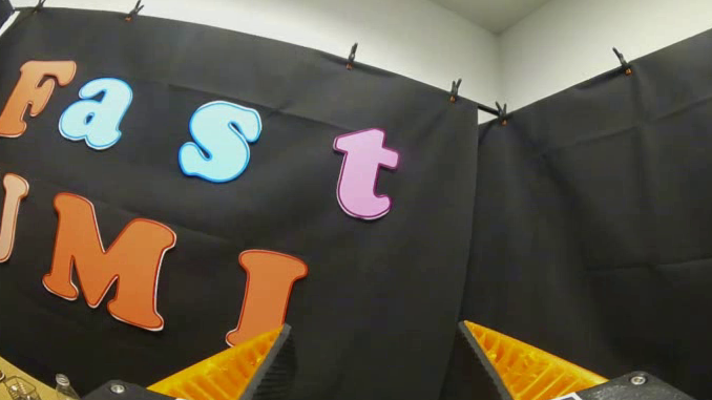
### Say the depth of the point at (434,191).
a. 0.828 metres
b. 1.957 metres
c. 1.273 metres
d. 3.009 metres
a

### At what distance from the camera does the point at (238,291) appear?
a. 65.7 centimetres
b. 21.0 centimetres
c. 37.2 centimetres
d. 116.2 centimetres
a

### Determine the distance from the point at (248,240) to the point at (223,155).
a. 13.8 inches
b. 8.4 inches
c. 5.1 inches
b

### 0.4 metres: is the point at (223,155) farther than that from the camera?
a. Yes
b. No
a

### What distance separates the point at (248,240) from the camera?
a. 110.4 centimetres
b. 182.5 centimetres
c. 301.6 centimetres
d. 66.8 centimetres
d

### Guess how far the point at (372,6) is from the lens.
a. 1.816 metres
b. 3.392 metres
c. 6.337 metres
a

